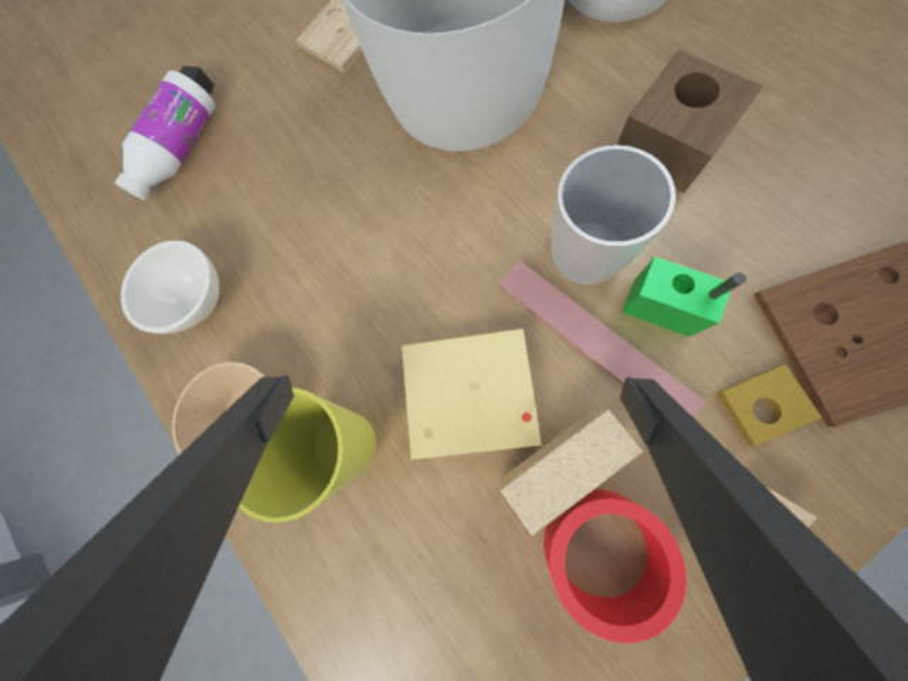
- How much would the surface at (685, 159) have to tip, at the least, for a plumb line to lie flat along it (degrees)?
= 0
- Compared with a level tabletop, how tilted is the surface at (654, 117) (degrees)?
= 0
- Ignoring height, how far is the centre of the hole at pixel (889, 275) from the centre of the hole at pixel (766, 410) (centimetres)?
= 16.9
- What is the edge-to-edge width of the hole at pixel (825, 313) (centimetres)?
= 2.1
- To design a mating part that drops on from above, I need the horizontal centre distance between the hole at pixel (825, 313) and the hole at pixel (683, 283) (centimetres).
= 13.7
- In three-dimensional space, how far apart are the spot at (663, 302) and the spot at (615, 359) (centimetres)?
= 6.8
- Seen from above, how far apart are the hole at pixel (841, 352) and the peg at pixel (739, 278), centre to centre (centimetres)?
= 12.7
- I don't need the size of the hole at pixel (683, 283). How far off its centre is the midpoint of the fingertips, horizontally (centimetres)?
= 19.7
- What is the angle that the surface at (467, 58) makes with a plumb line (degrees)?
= 1
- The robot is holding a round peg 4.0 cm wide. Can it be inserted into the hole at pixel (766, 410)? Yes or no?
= No
